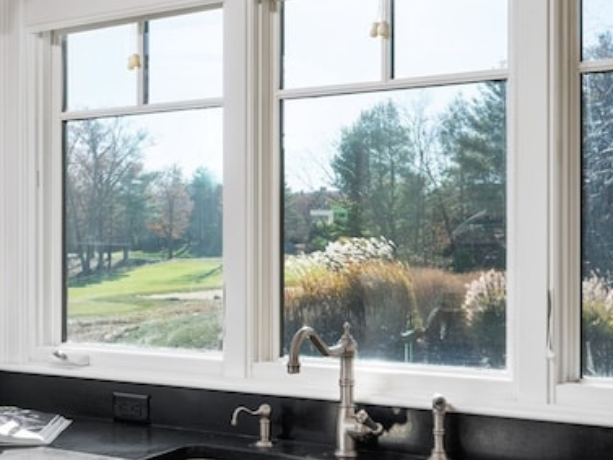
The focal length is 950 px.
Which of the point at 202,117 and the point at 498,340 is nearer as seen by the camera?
the point at 498,340

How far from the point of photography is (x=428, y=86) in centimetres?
202

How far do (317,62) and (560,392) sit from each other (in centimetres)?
90

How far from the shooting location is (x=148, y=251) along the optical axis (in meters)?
2.40

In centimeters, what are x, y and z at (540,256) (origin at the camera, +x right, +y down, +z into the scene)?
(45, 5, 184)

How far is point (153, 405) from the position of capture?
2273 millimetres

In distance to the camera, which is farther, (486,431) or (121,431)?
(121,431)

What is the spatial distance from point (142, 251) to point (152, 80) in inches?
16.9

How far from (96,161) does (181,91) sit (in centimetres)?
33

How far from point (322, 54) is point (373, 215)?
39cm

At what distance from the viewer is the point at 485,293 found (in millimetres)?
1938

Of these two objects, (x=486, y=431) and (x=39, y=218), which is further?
(x=39, y=218)

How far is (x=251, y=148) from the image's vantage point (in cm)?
218

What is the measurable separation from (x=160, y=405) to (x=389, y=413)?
605mm

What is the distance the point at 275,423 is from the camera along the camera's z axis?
2.10 m

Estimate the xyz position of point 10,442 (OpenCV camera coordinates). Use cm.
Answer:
(-64, 46, 205)

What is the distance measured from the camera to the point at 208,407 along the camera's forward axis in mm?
2195

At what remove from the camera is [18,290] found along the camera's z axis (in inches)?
98.5

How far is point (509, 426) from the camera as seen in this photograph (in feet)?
6.05

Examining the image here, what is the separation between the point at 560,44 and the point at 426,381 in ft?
2.34

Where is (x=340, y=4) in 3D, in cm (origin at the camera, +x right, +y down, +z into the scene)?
(8, -50, 214)
